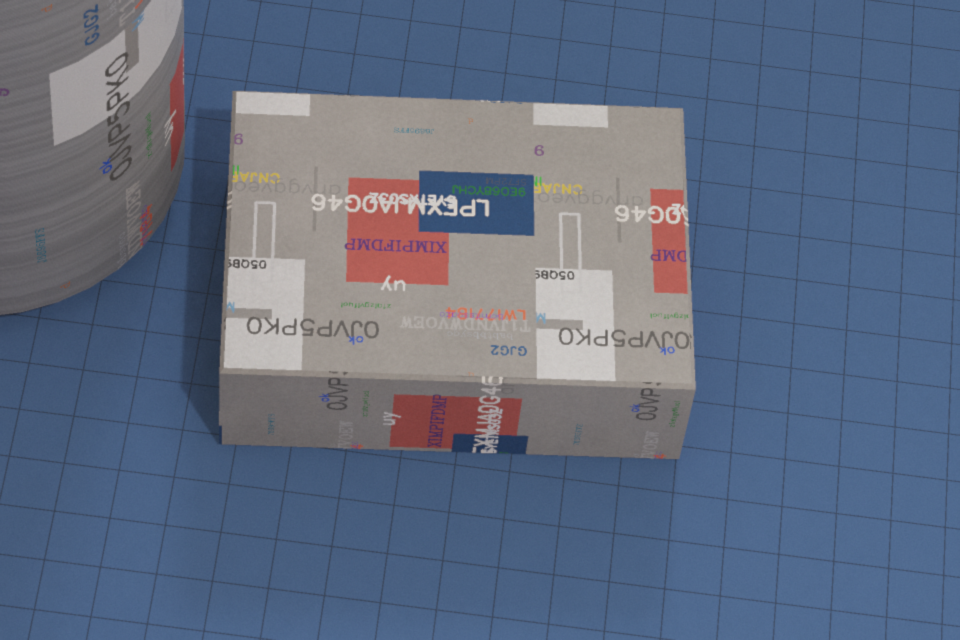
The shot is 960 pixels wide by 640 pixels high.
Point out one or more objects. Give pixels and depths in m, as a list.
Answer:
- box [456, 277]: 0.618 m

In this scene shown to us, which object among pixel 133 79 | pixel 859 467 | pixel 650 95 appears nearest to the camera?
pixel 133 79

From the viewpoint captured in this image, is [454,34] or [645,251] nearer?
[645,251]

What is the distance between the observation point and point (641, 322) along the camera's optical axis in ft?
2.018

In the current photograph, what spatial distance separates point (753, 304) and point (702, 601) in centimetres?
6.8

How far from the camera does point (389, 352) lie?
60.8 centimetres

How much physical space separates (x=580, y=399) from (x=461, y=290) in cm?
3.0

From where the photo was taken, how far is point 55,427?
626 millimetres

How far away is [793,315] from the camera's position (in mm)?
651

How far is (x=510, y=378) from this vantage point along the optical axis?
60.7 cm

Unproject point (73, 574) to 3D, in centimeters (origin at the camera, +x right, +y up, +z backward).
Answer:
(-7.5, -4.7, -60.9)

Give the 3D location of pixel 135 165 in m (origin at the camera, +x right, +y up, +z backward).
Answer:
(-0.064, 0.029, -0.617)

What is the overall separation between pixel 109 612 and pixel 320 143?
9.9 centimetres

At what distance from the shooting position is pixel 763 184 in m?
0.668

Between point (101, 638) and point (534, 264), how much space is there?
10.6 centimetres

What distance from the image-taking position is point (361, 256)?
2.030ft

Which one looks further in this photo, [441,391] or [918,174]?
[918,174]

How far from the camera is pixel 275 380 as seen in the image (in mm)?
606
